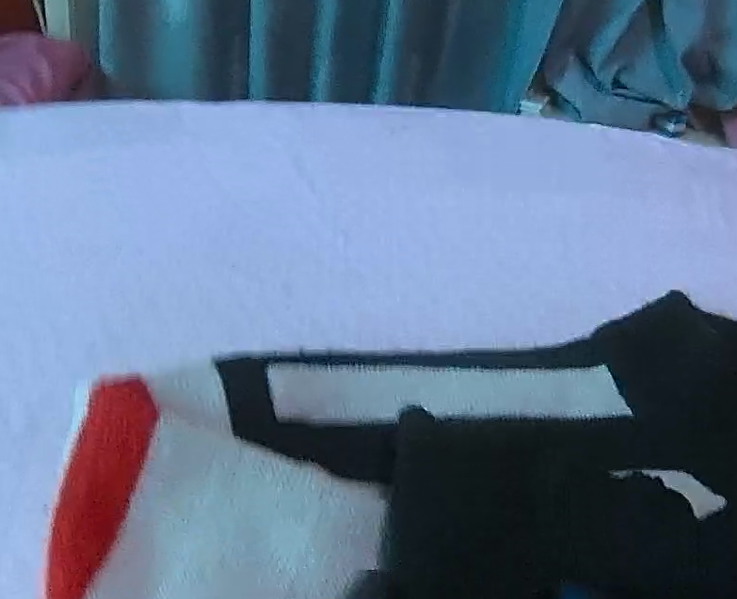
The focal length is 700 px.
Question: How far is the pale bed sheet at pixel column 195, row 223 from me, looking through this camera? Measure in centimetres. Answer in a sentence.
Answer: The pale bed sheet at pixel column 195, row 223 has a depth from the camera of 27.4 cm.

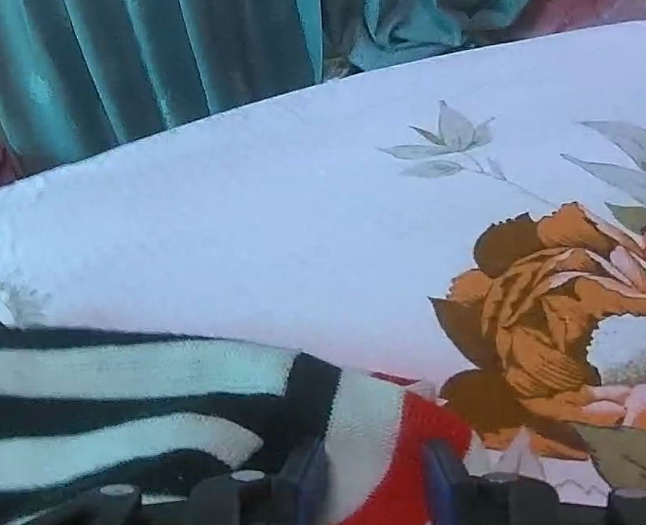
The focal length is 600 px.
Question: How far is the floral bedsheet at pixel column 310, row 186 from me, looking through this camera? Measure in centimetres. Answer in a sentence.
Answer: The floral bedsheet at pixel column 310, row 186 has a depth from the camera of 29.3 cm.

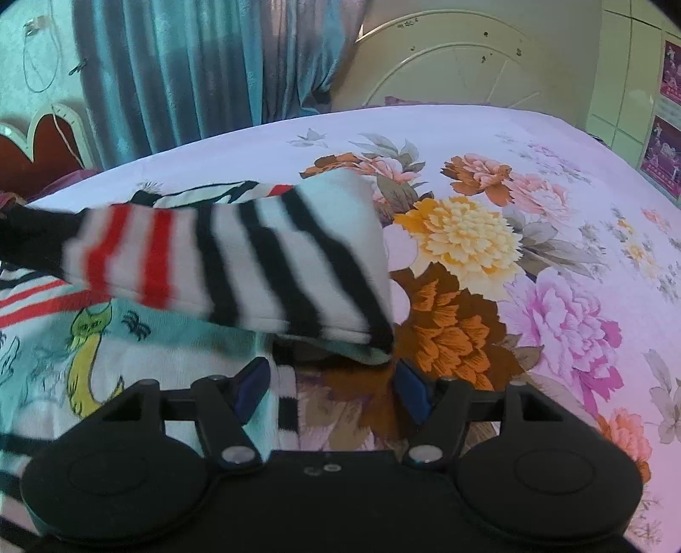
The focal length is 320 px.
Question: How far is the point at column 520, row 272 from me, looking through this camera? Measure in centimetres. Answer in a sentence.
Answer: The point at column 520, row 272 has a depth from the camera of 22.3 cm.

